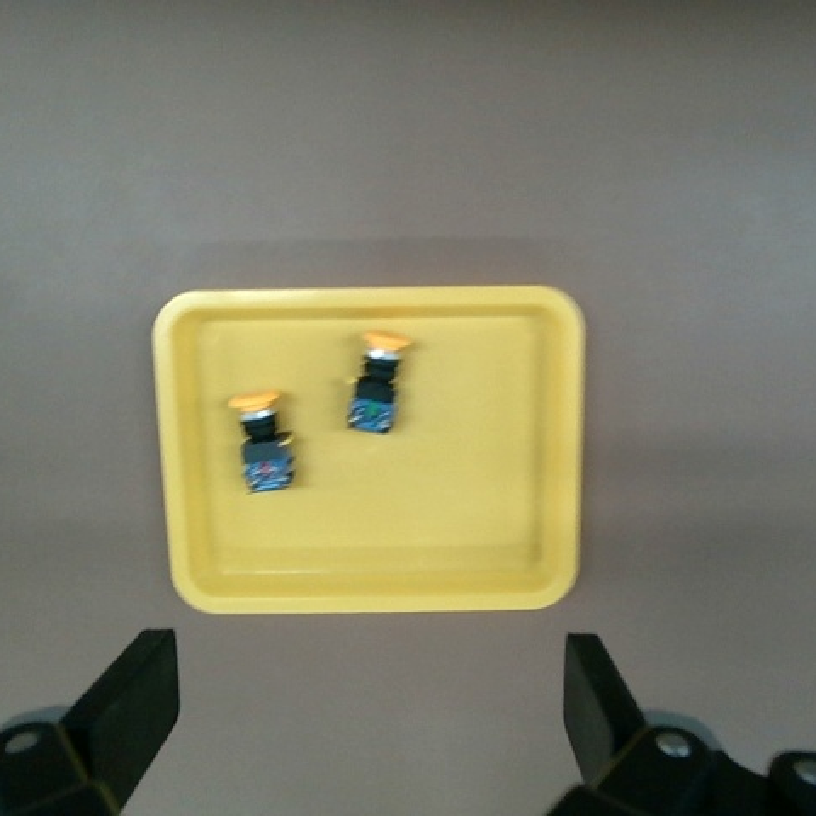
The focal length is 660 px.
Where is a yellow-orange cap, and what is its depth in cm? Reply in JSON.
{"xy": [381, 340], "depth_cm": 52.4}
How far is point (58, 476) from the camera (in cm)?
55.4
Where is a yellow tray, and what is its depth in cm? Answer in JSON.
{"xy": [449, 510], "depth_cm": 55.8}
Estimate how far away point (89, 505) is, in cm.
55.8
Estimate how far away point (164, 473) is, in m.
0.554
